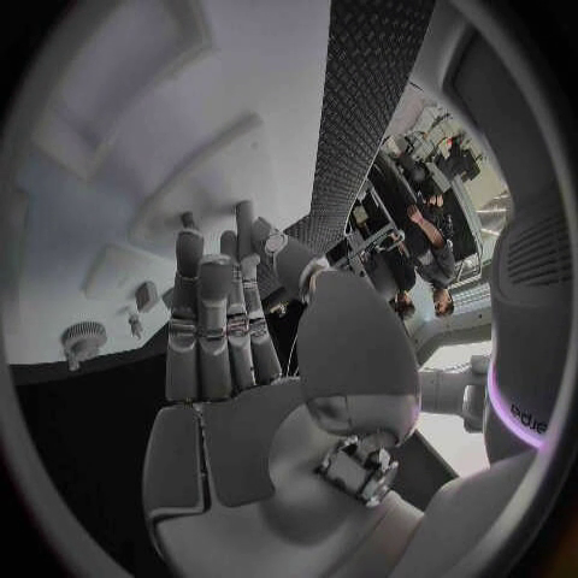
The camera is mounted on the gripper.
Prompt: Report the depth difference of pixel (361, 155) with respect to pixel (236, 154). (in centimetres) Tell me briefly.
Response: The range offset of pixel (361, 155) beyond pixel (236, 154) is 8.9 cm.

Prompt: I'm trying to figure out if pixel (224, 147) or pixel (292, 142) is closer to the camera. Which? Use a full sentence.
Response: Between pixel (224, 147) and pixel (292, 142), the one more in the foreground is pixel (224, 147).

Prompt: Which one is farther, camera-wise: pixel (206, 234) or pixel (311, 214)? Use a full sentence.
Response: Of pixel (206, 234) and pixel (311, 214), the one farther from the camera is pixel (311, 214).

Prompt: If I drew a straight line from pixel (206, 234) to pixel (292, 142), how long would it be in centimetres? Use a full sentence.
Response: The direct distance between pixel (206, 234) and pixel (292, 142) works out to 9.4 cm.

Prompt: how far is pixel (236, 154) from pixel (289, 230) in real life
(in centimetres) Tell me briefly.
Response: The distance of pixel (289, 230) from pixel (236, 154) is about 16.8 cm.

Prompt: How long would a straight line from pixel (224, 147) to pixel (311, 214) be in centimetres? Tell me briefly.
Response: distance from pixel (224, 147) to pixel (311, 214) is roughly 19.3 cm

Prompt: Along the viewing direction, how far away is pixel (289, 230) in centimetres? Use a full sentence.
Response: As far as I can tell, pixel (289, 230) is 25.2 cm from the camera.

